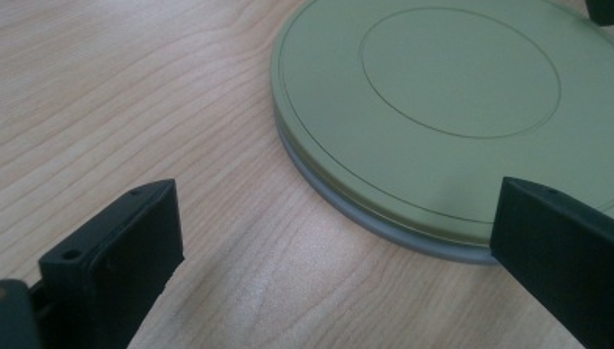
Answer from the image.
Input: Distance between the green disc near [452, 102] and the spot at pixel [161, 161] please
[cm] Round it. Don't use digits.
Output: twelve centimetres
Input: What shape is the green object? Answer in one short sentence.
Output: It is round and flat, like a disc.
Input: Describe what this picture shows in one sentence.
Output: A flat, round green object with a grey lower edge sits on a light wooden surface, with the dark fingers of a gripper in the lower corners.
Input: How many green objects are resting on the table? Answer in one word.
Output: One
Input: Judge whether the spot at pixel [511, 224] lies more than 5 centimetres away from the camera. Write 1 for yes and 0 for no.
Output: 1
